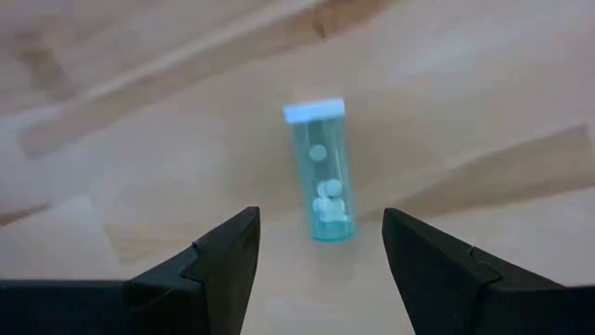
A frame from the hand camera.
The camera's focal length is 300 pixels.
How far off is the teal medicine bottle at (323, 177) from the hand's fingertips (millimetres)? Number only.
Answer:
41
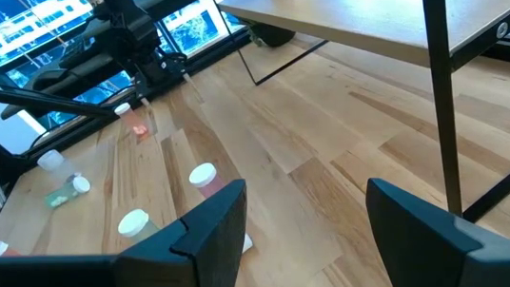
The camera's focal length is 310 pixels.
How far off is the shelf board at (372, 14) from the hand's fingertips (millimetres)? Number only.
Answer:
153
